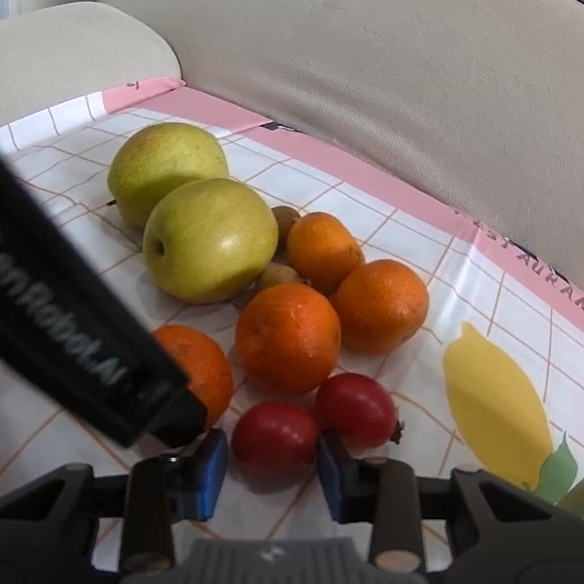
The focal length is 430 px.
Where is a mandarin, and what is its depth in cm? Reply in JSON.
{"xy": [289, 334], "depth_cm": 16.8}
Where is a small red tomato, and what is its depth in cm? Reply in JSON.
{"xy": [273, 440], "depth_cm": 14.1}
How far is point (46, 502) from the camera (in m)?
0.073
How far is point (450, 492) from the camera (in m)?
0.085
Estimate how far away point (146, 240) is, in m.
0.198
